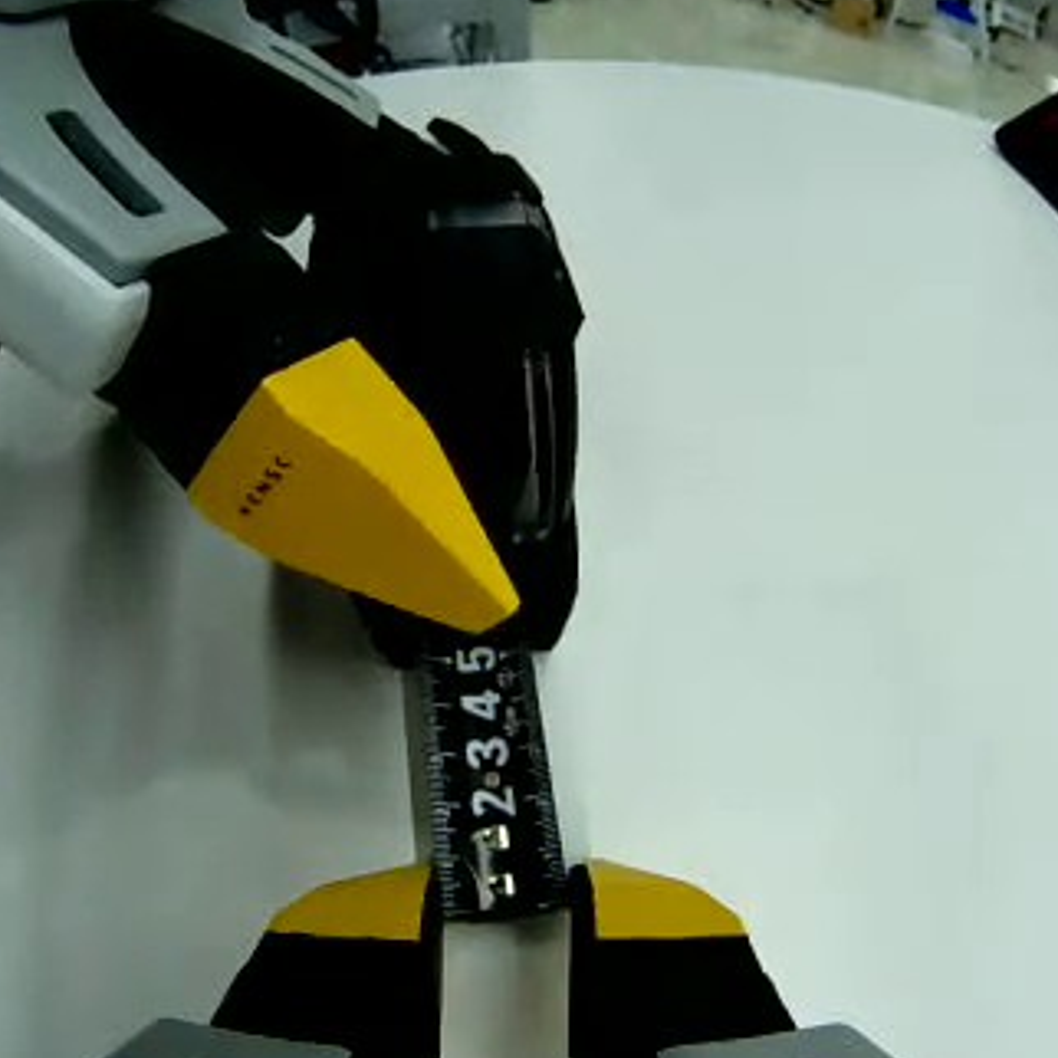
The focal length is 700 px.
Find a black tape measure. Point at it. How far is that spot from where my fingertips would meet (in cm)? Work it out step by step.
Where the fingertips would meet: pixel (526, 838), depth ≈ 12.5 cm
Black tape measure: pixel (474, 694), depth ≈ 13.5 cm
Ahead = object depth − fingertip depth = 13.5 − 12.5 = 1.0 cm
Right of the fingertips ≈ -1.0 cm
Down from the fingertips ≈ -2.7 cm
Total distance = √(ahead² + right² + down²) = √(1.0² + (-1.0)² + (-2.7)²) = 3.0 cm
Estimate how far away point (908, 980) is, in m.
0.11
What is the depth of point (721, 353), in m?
0.22
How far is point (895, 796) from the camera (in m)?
0.13
